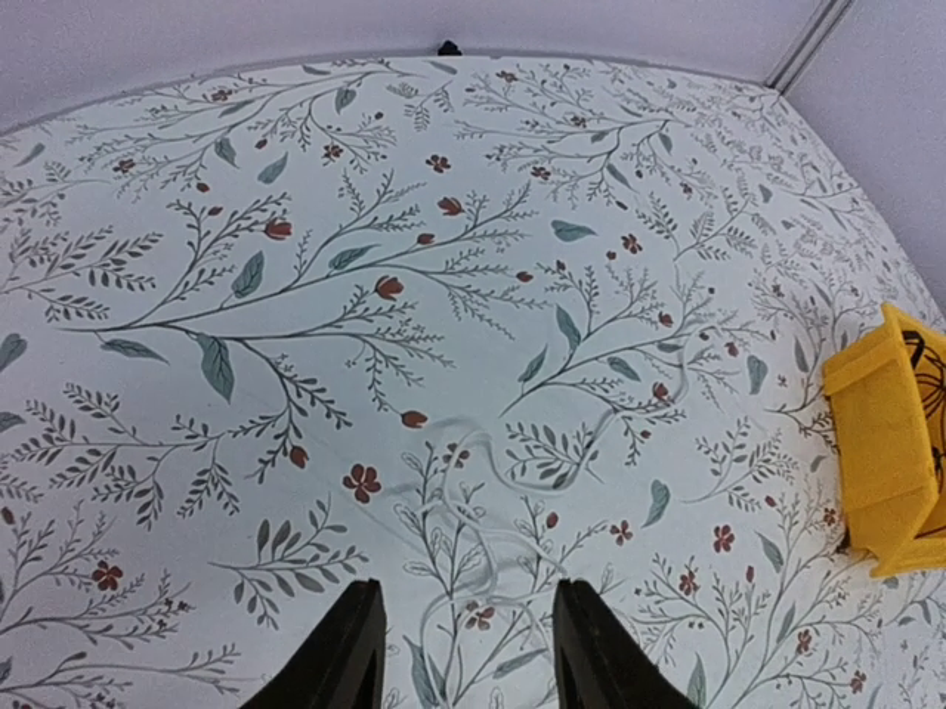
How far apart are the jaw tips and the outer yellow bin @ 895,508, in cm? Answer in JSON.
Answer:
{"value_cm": 30.0}
